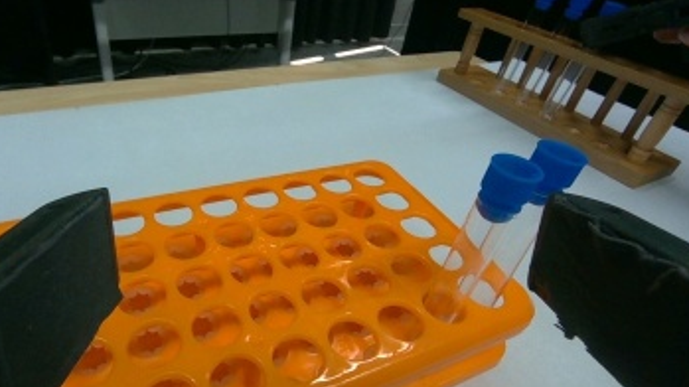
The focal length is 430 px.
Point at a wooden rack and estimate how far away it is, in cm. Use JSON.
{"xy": [622, 154], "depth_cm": 38.3}
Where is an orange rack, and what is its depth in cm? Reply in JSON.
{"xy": [269, 328], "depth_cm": 15.9}
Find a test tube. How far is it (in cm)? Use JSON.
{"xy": [514, 176], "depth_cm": 13.4}
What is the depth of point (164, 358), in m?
0.148
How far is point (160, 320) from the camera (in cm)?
15.7
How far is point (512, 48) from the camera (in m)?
0.480
